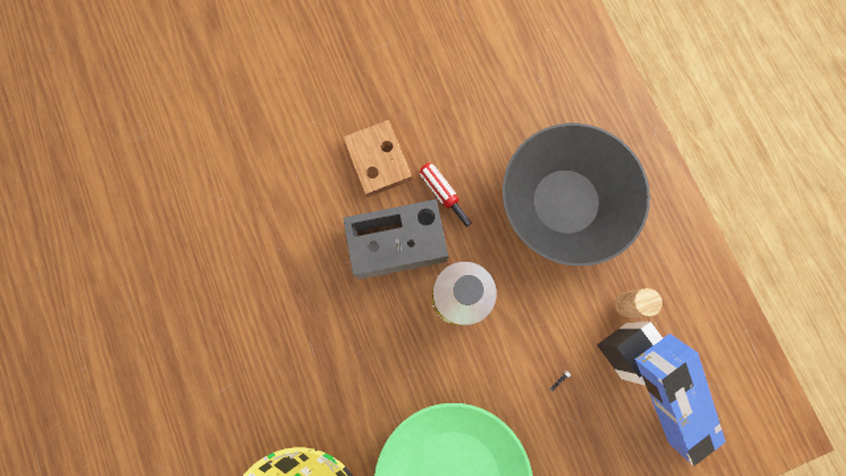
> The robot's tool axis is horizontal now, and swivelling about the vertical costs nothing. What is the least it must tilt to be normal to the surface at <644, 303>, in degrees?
89 degrees
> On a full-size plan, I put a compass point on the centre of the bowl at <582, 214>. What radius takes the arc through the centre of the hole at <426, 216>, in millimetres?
190 millimeters
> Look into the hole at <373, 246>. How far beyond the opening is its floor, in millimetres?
6 millimeters
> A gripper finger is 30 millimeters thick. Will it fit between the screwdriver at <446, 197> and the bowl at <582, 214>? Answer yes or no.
Yes
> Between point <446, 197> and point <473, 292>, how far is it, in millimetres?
194 millimeters
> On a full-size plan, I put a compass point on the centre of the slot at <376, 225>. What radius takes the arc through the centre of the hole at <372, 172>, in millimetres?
79 millimeters
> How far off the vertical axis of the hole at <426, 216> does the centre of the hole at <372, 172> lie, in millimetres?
99 millimeters
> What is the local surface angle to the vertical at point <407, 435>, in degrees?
60 degrees
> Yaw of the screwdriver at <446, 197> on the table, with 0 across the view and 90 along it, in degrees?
54 degrees
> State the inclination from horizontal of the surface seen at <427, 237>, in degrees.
0 degrees
